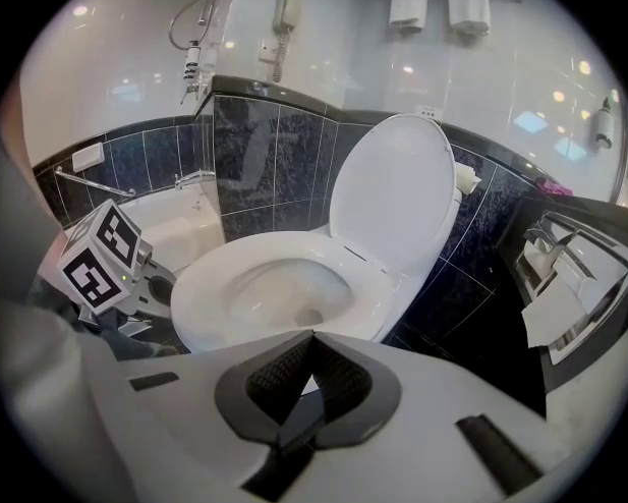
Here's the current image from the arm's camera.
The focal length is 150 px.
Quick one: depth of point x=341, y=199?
49.2 cm
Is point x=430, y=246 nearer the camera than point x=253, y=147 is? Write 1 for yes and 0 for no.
1
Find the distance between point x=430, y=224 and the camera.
33.1 cm
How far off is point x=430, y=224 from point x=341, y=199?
27.8 cm
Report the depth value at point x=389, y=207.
40.0 cm
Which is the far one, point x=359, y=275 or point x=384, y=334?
Point x=359, y=275
